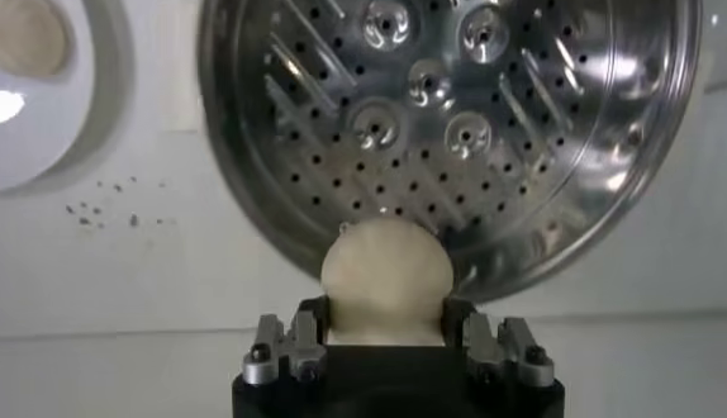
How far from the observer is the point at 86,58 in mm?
402

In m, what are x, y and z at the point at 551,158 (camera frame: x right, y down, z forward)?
(0.155, -0.041, 0.341)

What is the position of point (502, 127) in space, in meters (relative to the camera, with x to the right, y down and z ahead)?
(0.111, -0.065, 0.331)

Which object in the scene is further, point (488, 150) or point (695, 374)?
point (695, 374)

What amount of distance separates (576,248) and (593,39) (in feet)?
0.525

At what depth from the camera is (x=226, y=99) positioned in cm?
27.7

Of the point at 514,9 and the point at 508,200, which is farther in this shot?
the point at 508,200

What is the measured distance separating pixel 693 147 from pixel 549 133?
30.3cm

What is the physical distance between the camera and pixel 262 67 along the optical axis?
0.304 m

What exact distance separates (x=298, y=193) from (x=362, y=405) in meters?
0.230

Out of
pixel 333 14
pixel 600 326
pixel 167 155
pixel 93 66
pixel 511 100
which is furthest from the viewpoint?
pixel 600 326

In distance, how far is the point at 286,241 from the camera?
270 millimetres

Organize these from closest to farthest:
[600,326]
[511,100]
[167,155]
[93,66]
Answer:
1. [511,100]
2. [93,66]
3. [167,155]
4. [600,326]

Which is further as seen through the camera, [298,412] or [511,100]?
[511,100]

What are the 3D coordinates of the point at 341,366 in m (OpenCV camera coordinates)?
(-0.008, 0.058, 0.154)

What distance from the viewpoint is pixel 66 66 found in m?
0.409

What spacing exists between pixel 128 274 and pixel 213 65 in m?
0.367

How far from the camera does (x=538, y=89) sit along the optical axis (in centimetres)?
32.2

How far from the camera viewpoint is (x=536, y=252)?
0.975 feet

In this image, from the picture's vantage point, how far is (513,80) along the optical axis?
319mm

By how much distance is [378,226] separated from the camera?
0.235 metres

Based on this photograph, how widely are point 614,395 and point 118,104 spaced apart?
2.025 ft

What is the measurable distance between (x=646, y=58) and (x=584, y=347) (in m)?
0.369
